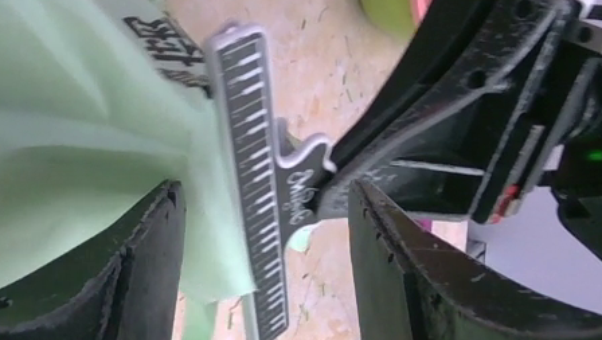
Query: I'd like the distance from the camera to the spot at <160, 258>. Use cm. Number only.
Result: 11.4
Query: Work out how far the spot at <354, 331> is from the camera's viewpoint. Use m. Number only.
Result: 0.664
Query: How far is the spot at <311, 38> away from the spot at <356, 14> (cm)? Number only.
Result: 8.2
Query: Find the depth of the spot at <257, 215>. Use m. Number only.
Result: 0.201
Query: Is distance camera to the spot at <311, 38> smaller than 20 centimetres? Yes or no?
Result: no
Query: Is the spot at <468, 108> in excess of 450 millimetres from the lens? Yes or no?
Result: no
